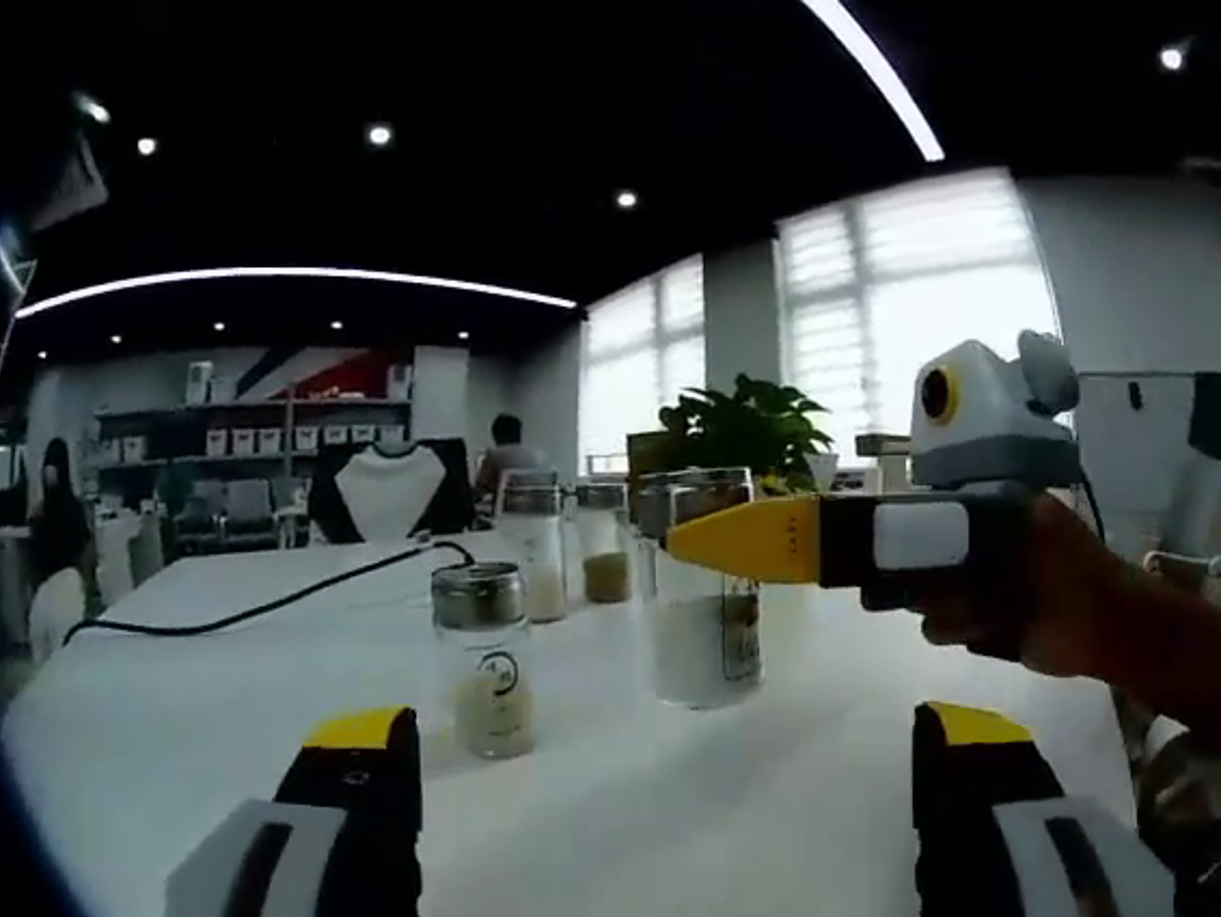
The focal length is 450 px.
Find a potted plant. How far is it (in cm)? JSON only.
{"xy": [758, 430], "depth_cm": 94.4}
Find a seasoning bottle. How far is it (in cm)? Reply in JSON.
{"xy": [475, 598], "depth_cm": 17.8}
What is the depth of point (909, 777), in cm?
15.3
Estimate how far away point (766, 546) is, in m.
0.131
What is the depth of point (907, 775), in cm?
15.5
